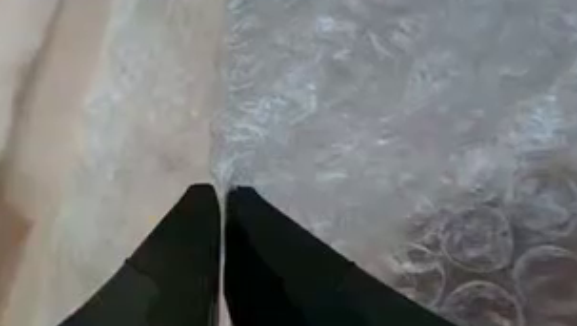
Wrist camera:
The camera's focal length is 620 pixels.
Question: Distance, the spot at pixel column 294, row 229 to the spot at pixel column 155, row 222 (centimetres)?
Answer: 23.6 centimetres

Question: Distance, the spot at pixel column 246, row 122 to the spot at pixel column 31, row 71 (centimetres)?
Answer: 15.7 centimetres

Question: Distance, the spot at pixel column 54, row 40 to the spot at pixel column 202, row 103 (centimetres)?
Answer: 11.8 centimetres

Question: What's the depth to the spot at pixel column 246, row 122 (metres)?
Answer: 0.298 metres

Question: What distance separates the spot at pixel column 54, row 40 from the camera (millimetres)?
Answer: 354 millimetres

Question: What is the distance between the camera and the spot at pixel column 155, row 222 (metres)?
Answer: 0.314 metres

